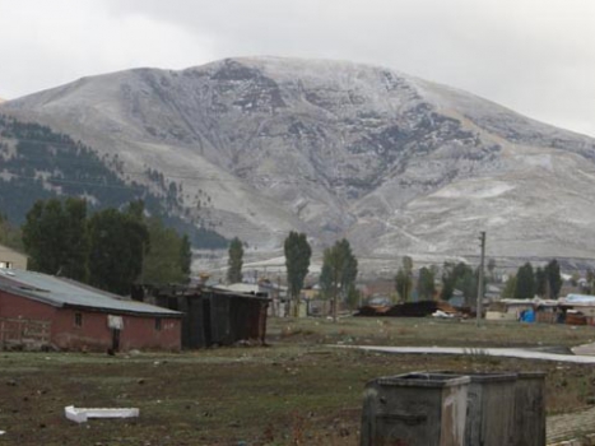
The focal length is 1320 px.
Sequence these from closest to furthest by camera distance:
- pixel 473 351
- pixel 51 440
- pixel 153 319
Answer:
pixel 51 440, pixel 473 351, pixel 153 319

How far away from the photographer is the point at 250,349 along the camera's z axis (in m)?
61.3

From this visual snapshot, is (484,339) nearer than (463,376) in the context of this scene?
No

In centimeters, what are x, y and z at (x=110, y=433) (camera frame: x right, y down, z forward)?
(-291, 328, 2046)

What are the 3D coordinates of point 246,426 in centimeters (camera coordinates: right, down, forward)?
(-85, 340, 2203)

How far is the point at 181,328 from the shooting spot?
67568mm

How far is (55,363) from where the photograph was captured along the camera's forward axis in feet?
137

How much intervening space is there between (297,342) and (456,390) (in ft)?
194

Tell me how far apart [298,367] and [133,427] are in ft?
64.6

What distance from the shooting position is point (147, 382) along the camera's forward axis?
1294 inches

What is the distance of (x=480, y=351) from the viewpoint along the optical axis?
50.0 m

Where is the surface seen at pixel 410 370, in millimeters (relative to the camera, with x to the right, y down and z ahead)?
(3248, 4216, 37684)

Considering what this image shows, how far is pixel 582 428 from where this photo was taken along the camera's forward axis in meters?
20.2

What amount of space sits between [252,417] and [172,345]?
137ft

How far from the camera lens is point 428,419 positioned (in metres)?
13.3

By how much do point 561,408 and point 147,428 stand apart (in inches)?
321

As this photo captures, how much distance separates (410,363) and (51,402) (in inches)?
730

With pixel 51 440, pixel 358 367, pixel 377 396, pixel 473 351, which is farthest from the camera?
pixel 473 351

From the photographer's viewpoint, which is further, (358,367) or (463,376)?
(358,367)

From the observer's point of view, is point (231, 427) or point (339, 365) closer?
point (231, 427)

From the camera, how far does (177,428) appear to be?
21.4 m

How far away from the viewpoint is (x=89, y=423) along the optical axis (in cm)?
2214

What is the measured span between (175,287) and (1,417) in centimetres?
4801
